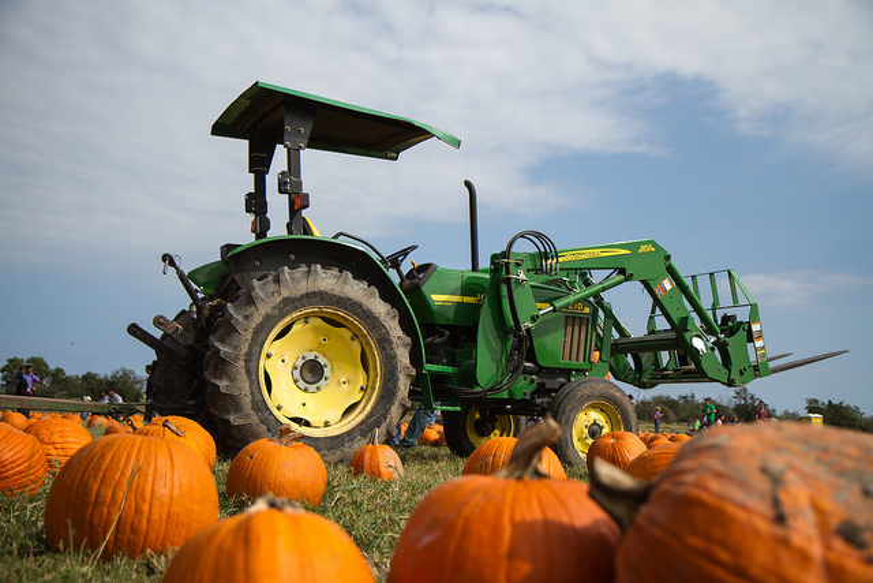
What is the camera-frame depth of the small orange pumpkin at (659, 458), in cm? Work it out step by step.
Opposite edges: (635, 477), (677, 441)
True span across the view ≈ 22.5 cm
Span in pixels = √((677 - 635)² + (477 - 441)²) = 55 px
Focal length ≈ 630 px
Depth = focal length × true span / span in pixels = 630 × 22.5 / 55 = 257.7 cm
